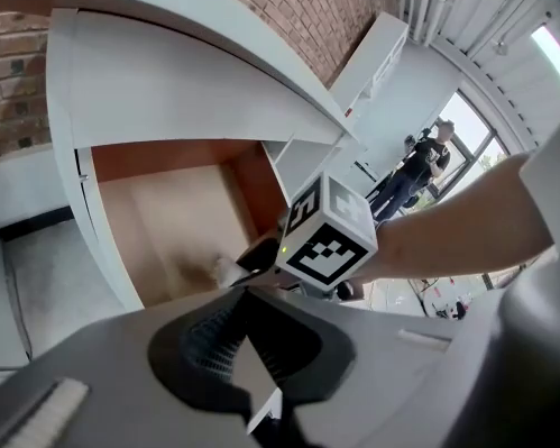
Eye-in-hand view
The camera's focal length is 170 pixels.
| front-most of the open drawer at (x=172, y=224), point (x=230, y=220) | the open drawer at (x=172, y=224) |
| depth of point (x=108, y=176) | 0.142 meters |
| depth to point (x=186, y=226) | 0.244 meters |
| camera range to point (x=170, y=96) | 0.078 meters |
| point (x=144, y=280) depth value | 0.176 meters |
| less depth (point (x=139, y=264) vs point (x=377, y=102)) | point (x=139, y=264) |
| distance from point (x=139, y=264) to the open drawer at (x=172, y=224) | 0.076 meters |
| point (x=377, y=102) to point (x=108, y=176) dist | 3.142 meters |
